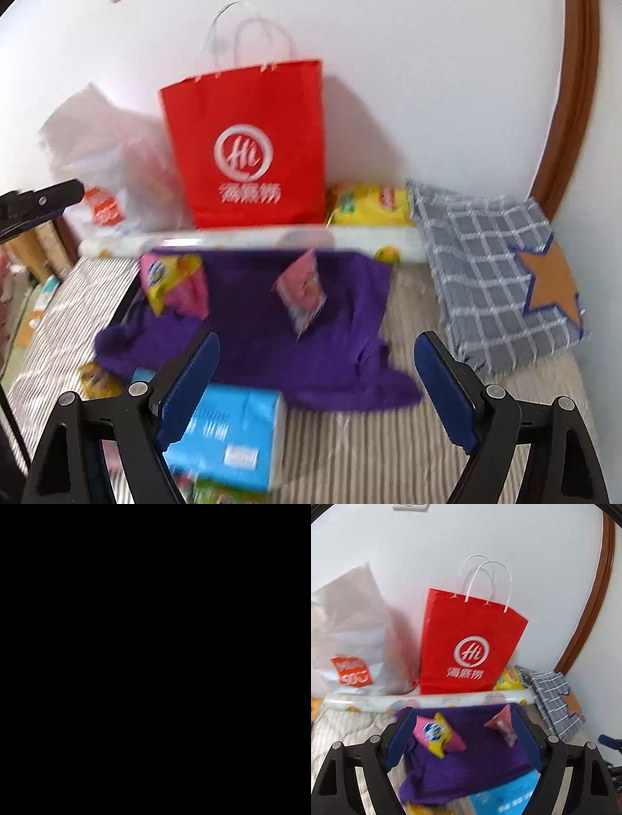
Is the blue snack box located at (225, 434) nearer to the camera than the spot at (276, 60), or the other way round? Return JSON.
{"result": "blue snack box located at (225, 434)"}
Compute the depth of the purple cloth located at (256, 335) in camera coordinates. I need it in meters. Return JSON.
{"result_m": 0.317}
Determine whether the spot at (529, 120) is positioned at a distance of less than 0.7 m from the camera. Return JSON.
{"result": true}
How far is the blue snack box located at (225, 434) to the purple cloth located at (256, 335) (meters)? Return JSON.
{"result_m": 0.145}
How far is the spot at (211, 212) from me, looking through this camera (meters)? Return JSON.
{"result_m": 0.439}
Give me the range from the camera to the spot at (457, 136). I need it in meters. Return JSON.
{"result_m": 0.415}
